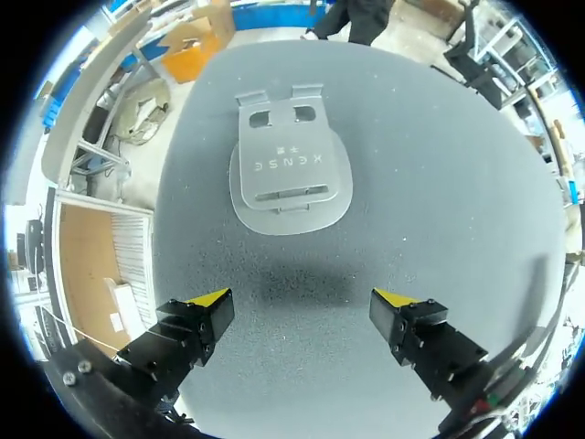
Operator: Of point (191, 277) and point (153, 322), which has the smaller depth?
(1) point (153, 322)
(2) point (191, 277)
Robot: (2)
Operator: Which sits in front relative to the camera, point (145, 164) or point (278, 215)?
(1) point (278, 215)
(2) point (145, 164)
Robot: (1)
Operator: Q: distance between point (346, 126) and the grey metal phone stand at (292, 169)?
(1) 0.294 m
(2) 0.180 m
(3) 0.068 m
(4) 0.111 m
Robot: (3)
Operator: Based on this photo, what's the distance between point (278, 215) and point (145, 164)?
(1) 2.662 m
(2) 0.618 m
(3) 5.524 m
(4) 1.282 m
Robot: (4)
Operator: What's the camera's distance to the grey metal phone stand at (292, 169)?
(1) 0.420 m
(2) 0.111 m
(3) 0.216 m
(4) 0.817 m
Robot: (2)
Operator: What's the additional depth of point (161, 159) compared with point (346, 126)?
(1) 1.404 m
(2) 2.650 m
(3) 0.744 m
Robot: (3)
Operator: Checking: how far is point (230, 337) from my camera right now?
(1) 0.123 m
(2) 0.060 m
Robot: (1)
